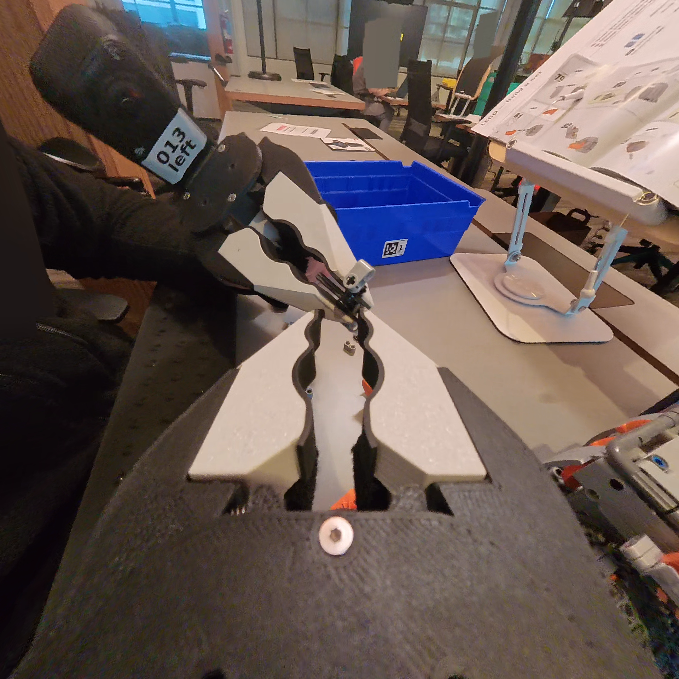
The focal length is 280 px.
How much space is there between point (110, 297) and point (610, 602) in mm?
714

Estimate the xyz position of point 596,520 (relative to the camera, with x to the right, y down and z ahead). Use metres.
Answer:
(0.146, 0.103, 0.162)

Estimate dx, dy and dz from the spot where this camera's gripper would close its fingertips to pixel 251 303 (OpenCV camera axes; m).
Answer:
(-0.119, -0.033, 0.229)

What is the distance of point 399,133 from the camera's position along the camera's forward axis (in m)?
4.846

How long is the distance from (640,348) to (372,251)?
38.5cm

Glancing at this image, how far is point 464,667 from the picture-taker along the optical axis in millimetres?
37

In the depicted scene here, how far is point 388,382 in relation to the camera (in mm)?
88

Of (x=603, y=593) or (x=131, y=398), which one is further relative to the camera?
(x=131, y=398)

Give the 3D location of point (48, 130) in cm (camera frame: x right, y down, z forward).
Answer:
(-47.8, -34.4, 46.8)

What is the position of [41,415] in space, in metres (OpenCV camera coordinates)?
(-0.199, 0.050, 0.190)

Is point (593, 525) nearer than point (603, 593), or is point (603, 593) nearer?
point (603, 593)

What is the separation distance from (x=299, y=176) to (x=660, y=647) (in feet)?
0.965

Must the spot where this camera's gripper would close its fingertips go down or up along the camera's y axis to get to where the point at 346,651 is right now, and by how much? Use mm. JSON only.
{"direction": "down", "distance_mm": 56}

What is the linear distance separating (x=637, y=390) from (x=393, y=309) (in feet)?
0.969

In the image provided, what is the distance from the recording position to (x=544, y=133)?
36.4 centimetres

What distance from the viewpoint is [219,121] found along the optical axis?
14.565 ft

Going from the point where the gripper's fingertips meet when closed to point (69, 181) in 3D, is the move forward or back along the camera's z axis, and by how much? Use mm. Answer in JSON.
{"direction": "forward", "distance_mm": 138}

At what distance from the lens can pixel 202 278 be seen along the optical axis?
36.7 centimetres

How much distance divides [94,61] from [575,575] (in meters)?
0.227

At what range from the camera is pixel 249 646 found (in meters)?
0.038

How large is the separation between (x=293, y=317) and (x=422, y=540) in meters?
0.316

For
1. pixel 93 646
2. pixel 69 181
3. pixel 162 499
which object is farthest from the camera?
pixel 69 181

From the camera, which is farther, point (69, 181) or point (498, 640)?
point (69, 181)

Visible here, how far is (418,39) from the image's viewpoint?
496.4 centimetres

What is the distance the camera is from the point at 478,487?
61 mm

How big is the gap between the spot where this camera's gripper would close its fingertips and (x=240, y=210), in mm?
101

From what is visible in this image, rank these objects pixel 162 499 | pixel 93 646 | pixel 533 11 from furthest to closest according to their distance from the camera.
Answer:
pixel 533 11, pixel 162 499, pixel 93 646
